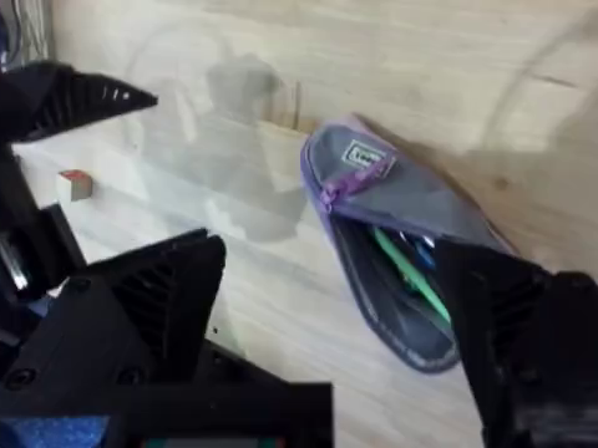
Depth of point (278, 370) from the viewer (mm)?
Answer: ~539 mm
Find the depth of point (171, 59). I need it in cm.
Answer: ~49.9 cm
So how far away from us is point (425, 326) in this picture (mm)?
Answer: ~365 mm
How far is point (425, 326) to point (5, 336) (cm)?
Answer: ~293.9 cm
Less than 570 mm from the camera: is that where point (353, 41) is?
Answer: yes
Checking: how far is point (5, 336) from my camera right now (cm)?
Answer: ~266.4 cm
